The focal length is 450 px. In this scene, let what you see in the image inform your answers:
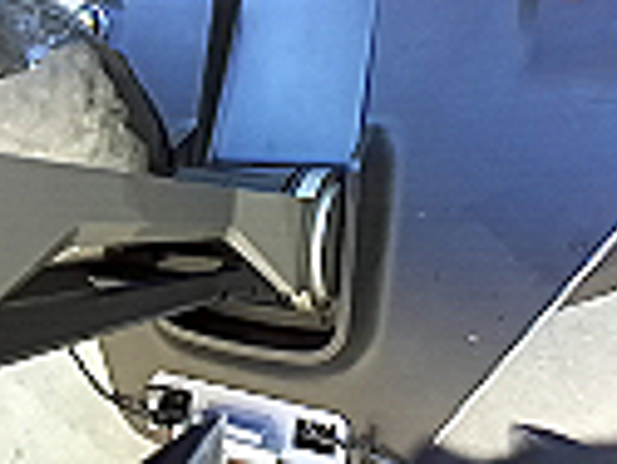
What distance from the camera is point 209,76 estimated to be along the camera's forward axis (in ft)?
1.613

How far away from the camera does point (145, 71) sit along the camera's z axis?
0.512 m

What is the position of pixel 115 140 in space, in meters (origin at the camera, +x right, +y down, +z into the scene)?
(-0.147, -0.070, 0.341)

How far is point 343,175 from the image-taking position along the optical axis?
376mm

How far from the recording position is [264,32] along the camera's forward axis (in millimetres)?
480

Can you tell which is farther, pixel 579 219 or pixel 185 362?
pixel 185 362

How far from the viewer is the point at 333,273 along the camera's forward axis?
362 mm

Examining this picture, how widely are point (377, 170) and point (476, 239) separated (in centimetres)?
9.7

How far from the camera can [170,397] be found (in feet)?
1.563

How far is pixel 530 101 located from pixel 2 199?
35.0cm

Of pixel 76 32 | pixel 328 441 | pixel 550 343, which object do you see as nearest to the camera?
pixel 76 32

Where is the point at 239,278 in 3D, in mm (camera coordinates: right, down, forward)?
(-45, 30, 289)

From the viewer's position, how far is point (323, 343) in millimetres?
377

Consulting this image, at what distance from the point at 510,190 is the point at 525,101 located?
0.231 ft

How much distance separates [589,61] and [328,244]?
9.44 inches

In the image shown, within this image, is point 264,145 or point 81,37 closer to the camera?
point 81,37

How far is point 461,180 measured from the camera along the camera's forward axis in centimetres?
35.5

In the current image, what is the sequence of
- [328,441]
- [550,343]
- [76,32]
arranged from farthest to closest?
[550,343]
[328,441]
[76,32]

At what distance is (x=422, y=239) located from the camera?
36.0cm

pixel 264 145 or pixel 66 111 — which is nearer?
pixel 66 111

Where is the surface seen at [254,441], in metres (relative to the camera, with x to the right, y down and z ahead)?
(-0.052, 0.203, 0.429)

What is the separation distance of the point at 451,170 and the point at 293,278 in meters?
0.154

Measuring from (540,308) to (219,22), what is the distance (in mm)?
427
